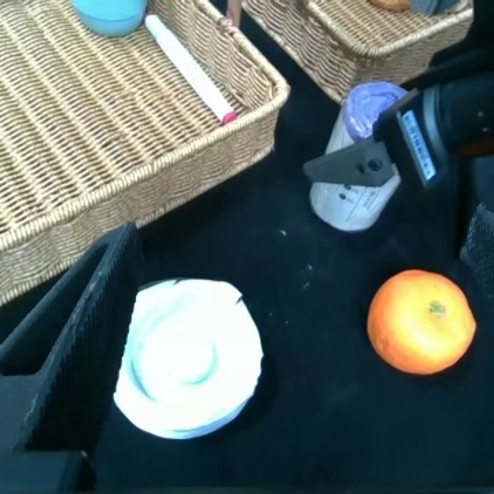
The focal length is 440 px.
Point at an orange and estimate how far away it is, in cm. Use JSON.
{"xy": [421, 321], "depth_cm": 30.4}
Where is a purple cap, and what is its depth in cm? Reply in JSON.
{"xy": [373, 96], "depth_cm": 30.7}
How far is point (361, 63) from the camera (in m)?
0.417
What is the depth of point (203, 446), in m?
0.290
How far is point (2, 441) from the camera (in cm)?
6.5
